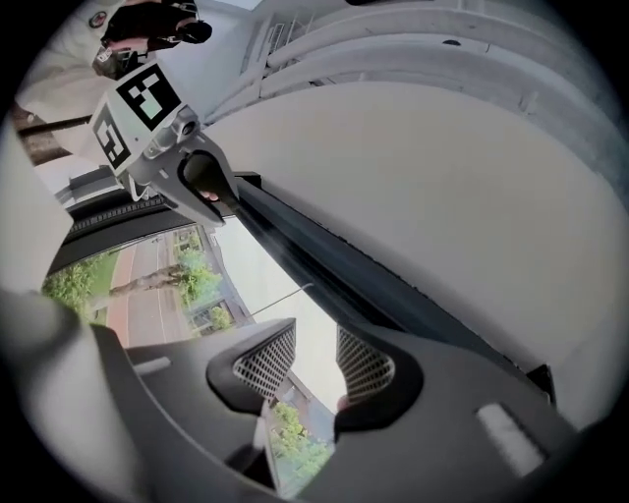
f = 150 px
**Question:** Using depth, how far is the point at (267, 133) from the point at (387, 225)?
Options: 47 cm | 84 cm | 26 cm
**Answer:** 47 cm

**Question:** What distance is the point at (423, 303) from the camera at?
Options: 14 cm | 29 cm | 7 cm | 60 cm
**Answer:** 14 cm

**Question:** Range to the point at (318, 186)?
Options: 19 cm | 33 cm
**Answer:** 33 cm

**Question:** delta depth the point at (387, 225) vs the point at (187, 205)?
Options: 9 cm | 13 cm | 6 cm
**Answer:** 13 cm

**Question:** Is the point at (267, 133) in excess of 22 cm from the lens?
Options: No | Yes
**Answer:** Yes

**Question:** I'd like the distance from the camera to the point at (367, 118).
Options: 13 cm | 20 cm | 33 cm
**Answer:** 20 cm

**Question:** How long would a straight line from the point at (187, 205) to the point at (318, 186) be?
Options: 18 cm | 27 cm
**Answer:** 27 cm

